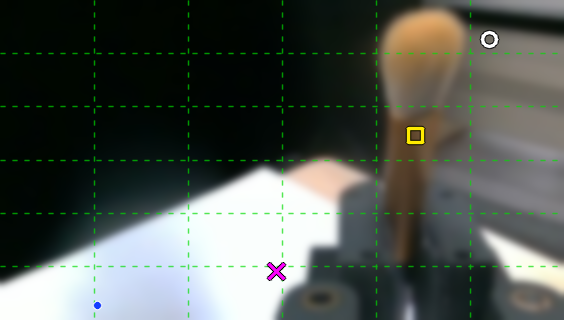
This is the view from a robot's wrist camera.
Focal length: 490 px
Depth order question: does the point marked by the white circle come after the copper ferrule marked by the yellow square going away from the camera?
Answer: yes
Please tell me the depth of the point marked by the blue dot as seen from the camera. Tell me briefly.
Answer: I'd estimate 19.4 inches.
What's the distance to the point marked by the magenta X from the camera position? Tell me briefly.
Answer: 19.2 inches from the camera.
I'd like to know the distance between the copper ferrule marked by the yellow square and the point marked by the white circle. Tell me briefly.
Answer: Straight line: 62.1 inches.
